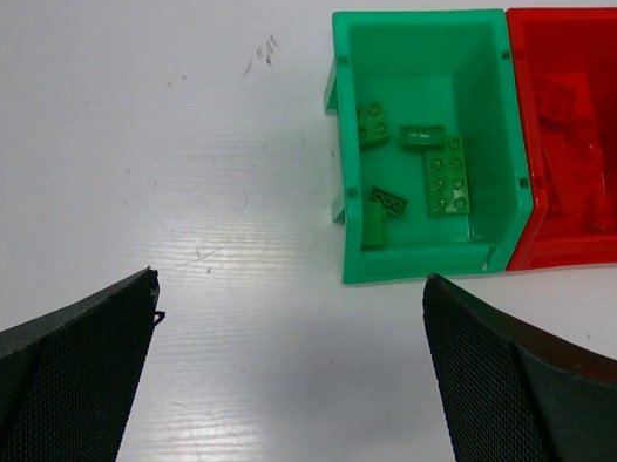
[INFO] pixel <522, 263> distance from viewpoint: 0.330 m.
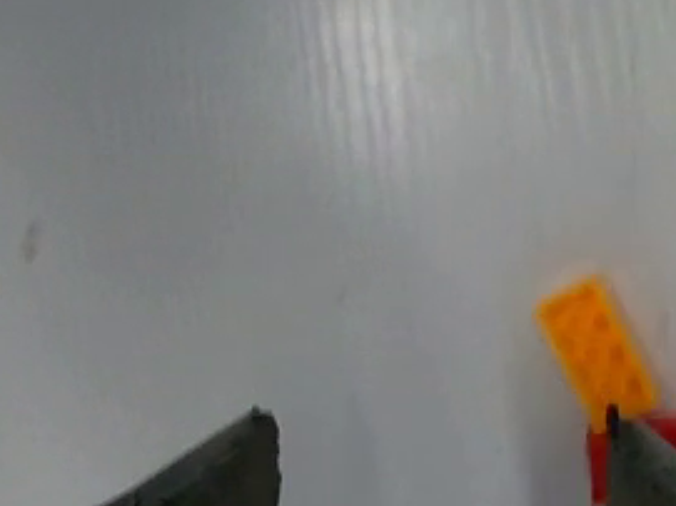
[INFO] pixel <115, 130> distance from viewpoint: 0.253 m.
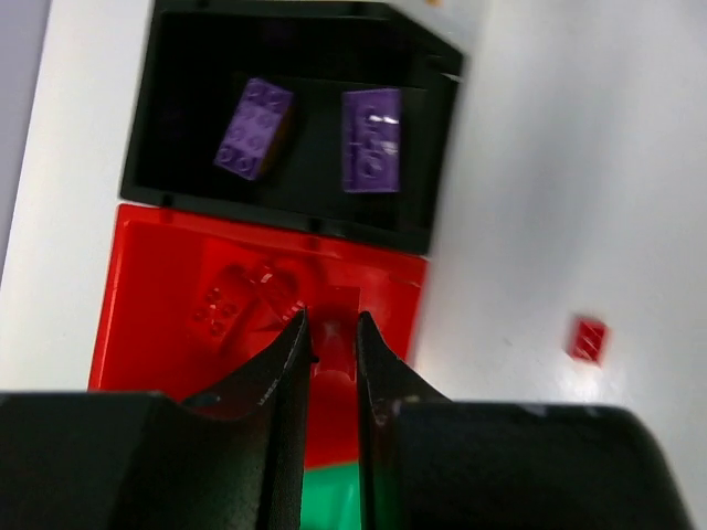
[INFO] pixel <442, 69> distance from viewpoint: 0.240 m.
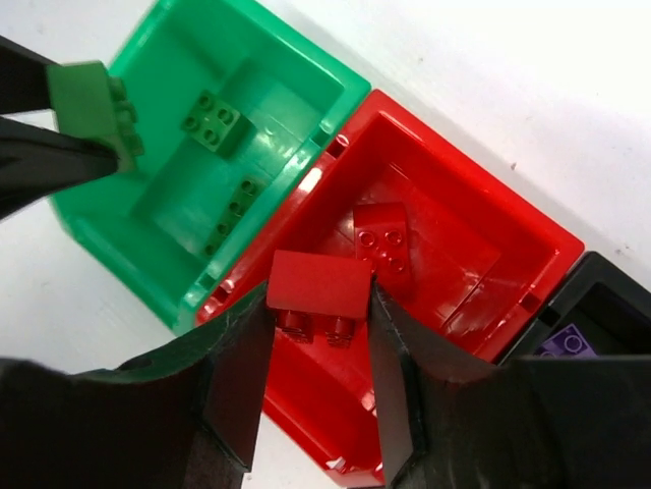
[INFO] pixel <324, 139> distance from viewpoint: 0.190 m.
